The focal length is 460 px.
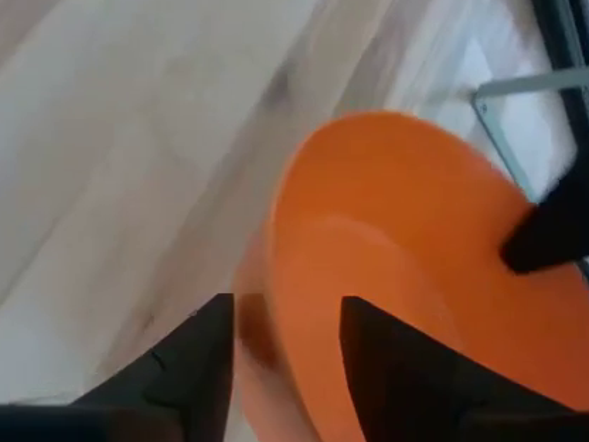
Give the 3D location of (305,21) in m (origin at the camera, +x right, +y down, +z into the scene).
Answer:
(0.005, -0.100, 0.237)

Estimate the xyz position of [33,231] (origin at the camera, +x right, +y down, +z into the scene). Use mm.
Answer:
(-88, 4, 146)

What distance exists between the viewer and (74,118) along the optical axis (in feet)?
0.51

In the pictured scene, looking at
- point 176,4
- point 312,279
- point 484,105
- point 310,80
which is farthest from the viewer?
point 484,105

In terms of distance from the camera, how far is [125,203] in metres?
0.17

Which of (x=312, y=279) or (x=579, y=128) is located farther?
(x=579, y=128)

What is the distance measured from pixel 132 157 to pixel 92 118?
2.0cm

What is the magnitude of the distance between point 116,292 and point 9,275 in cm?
3.9

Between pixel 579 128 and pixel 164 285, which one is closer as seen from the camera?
pixel 164 285

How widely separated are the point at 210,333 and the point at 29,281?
0.326ft

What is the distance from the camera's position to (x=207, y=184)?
0.648ft

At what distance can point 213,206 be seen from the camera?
0.658 feet

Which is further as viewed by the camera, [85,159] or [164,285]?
[164,285]

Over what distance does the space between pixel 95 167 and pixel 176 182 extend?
34 mm

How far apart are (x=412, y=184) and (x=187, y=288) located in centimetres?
10.1

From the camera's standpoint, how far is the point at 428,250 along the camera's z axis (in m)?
0.16

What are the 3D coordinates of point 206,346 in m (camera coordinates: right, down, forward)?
(-0.015, 0.021, 0.076)

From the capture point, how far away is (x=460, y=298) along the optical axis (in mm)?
156

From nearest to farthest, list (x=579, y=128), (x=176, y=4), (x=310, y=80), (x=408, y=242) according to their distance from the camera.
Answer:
(x=408, y=242)
(x=176, y=4)
(x=310, y=80)
(x=579, y=128)

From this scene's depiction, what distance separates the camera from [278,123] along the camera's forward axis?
227 millimetres

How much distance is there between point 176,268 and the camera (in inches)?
7.39

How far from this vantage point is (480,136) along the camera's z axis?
1.268 feet

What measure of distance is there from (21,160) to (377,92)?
205mm
